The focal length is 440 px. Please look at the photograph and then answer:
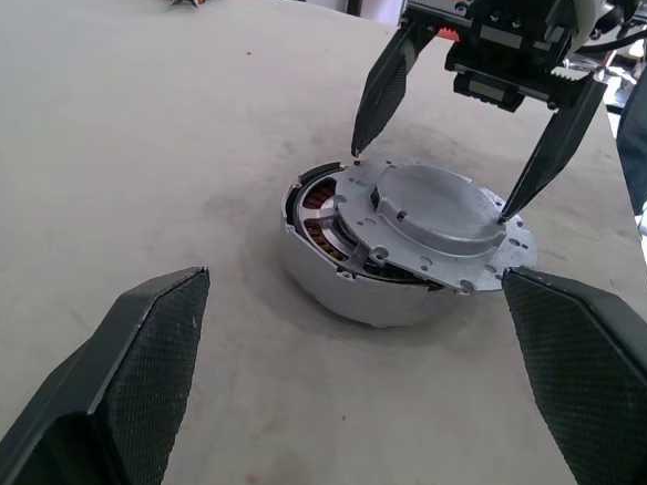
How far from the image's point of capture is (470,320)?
20.0cm

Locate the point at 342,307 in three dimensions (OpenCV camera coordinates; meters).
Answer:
(0.008, 0.027, 0.178)

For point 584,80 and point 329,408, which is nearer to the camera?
point 329,408

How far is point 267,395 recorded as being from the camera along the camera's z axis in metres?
0.15

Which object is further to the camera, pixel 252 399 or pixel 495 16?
pixel 495 16

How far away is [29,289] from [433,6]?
21.9 cm

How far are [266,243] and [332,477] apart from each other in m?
0.11

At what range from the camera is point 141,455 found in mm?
64

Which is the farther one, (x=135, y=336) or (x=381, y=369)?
(x=381, y=369)

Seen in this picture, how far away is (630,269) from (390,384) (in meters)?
0.18

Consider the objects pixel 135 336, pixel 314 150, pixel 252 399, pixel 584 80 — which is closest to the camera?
pixel 135 336

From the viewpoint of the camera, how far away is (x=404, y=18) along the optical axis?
0.22 meters

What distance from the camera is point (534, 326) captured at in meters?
0.09

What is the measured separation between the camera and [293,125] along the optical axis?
0.32 m

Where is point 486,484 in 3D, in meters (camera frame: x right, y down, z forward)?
(0.053, 0.079, 0.140)

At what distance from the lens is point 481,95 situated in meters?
0.22

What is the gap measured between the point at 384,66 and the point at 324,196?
7.1 centimetres

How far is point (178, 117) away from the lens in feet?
0.98

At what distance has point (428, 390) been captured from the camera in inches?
6.55

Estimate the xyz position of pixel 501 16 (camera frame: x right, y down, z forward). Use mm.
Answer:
(79, -100, 191)

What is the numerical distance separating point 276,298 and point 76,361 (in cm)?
13.0

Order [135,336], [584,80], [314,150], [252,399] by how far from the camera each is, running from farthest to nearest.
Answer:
1. [314,150]
2. [584,80]
3. [252,399]
4. [135,336]

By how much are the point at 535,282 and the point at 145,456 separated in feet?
0.26
